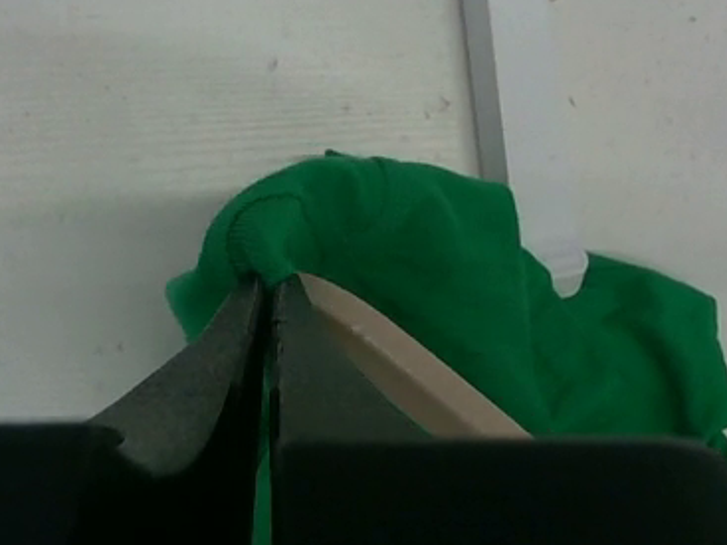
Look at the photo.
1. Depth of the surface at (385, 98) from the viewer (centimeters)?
around 31.7 centimeters
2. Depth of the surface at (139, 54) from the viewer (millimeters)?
around 288 millimeters
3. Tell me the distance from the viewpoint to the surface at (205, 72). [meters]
around 0.296 meters
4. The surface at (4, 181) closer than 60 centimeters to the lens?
yes
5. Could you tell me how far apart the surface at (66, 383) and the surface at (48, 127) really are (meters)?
around 0.098 meters
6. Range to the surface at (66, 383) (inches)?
around 11.5 inches
